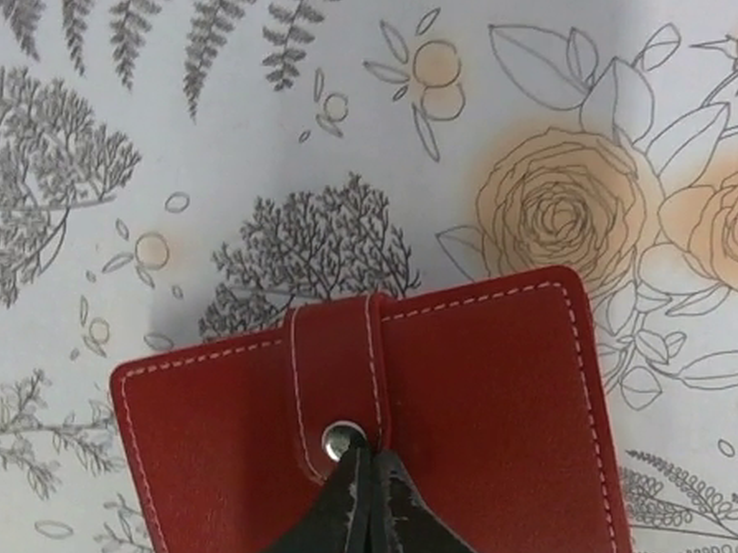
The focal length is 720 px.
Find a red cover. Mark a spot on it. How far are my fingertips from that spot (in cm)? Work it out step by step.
Where the fingertips would meet: at (371, 466), depth ~ 14.9 cm
Red cover: at (458, 368), depth ~ 14.7 cm
Ahead = object depth - fingertip depth = 14.7 - 14.9 = -0.2 cm
Right of the fingertips ~ 1.8 cm
Down from the fingertips ~ -2.0 cm
Total distance = sqrt(ahead**2 + right**2 + down**2) = sqrt((-0.2)**2 + 1.8**2 + (-2.0)**2) = 2.7 cm
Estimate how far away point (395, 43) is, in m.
0.159
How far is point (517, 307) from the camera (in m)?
0.144
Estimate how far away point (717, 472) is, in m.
0.163
